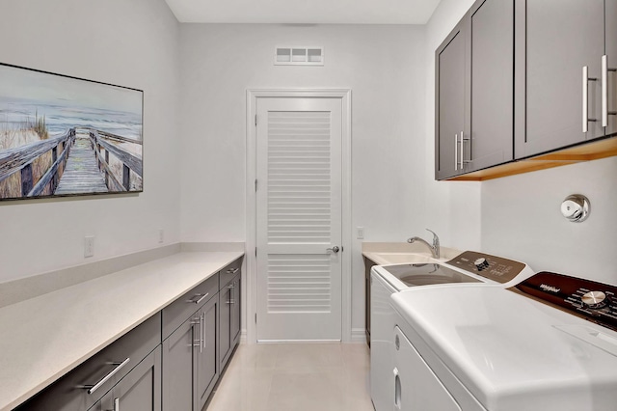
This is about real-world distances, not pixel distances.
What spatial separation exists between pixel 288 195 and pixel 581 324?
2.37 metres

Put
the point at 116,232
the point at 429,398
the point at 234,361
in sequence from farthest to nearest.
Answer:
the point at 234,361 → the point at 116,232 → the point at 429,398

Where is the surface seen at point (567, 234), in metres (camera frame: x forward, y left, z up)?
(1.42, -1.11, -0.13)

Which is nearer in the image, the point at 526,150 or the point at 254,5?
the point at 526,150

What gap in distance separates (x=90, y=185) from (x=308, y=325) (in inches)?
84.4

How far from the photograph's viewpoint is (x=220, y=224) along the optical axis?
311cm

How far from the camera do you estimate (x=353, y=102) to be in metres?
3.11

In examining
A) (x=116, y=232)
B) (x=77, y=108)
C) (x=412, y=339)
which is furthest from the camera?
(x=116, y=232)

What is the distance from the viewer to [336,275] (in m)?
3.11

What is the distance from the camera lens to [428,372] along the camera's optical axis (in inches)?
41.9

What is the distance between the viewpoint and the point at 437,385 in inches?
38.9

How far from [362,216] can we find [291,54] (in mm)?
1664

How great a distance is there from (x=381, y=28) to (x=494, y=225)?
214 cm

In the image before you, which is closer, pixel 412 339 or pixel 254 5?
pixel 412 339

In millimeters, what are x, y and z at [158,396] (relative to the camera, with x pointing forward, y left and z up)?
(1413, 643, -817)

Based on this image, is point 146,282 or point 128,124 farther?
point 128,124

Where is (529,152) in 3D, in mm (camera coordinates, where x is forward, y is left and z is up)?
(1226, -823, 196)

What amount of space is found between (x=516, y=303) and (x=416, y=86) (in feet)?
7.84

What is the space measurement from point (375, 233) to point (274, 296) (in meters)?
1.12

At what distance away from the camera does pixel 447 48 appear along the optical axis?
200 cm

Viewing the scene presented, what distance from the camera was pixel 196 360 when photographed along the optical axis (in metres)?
1.87

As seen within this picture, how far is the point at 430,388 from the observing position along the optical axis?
104cm

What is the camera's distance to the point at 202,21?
3070 mm
